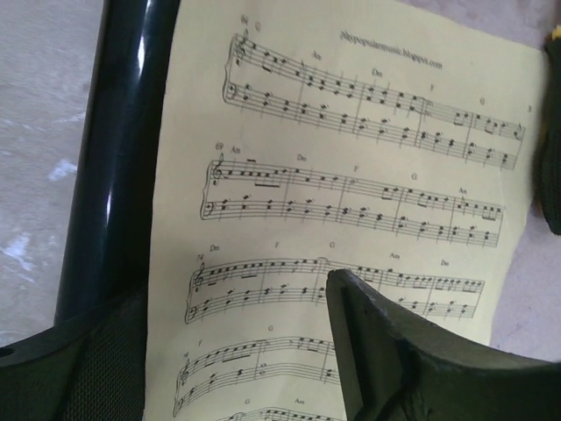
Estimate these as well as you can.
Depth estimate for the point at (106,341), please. 9.1 centimetres.
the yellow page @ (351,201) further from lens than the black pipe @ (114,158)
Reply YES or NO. YES.
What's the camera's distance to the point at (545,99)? 19.2 centimetres.
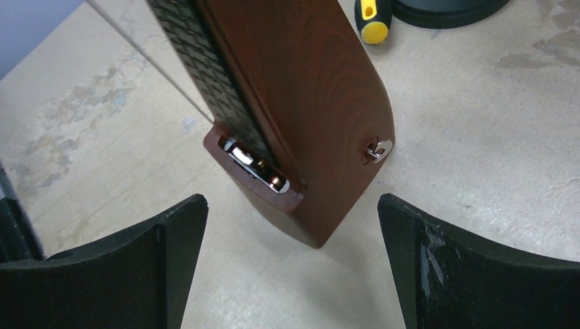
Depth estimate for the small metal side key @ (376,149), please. 18.9 centimetres.
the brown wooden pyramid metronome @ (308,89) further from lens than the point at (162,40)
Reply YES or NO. NO.
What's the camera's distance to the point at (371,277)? 19.0 centimetres.
